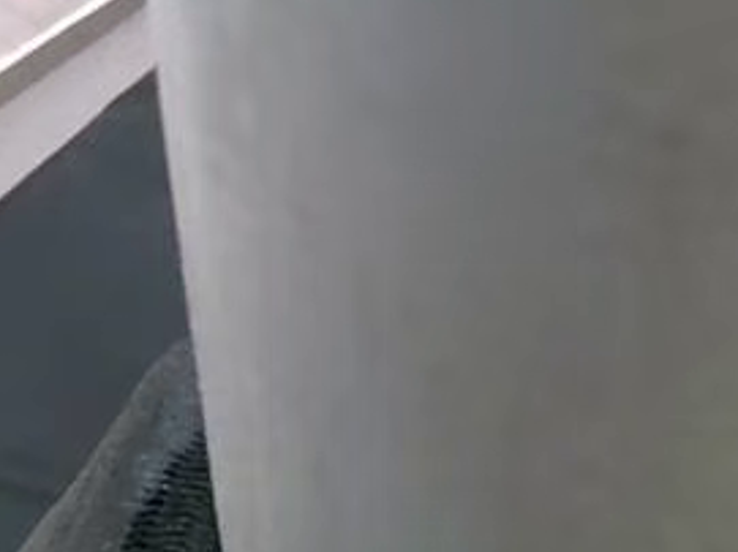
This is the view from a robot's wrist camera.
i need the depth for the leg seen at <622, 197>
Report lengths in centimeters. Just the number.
4.8

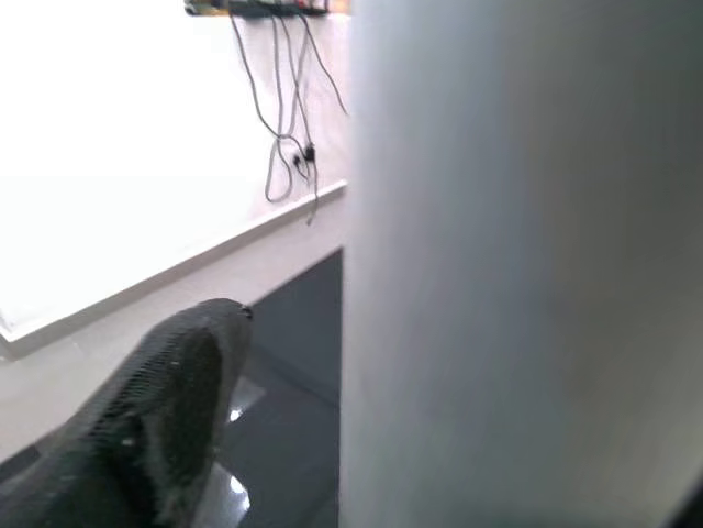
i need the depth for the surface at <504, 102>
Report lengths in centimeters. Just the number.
5.0

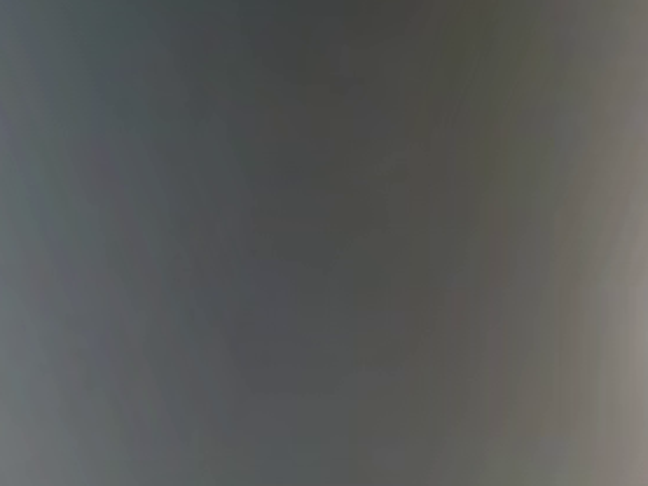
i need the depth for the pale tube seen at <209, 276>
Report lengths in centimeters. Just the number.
5.0

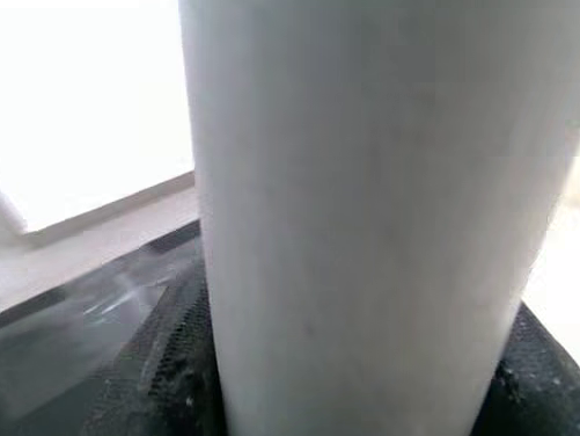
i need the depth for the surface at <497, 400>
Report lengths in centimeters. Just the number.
6.0

